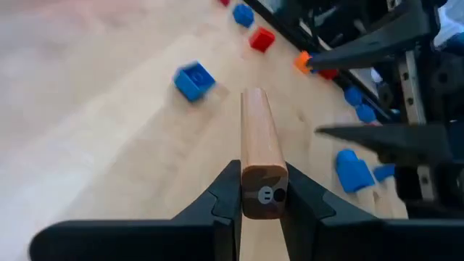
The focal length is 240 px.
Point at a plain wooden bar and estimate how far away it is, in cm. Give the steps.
Location: (264, 172)
Edges: (241, 154), (281, 153)
Size in pixels = √((281 - 241)² + (154 - 153)²) = 40 px
Real size ≈ 1.5 cm
Depth = focal length · real size / size in pixels = 240 · 1.5 / 40 = 9.0 cm
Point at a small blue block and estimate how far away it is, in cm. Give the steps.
Location: (193, 80)
Edges: (180, 67), (204, 93)
Size in pixels = √((204 - 180)² + (93 - 67)²) = 35 px
Real size ≈ 3.6 cm
Depth = focal length · real size / size in pixels = 240 · 3.6 / 35 = 24.7 cm
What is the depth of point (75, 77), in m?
0.198
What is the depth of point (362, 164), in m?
0.331
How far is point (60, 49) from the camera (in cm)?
20.4
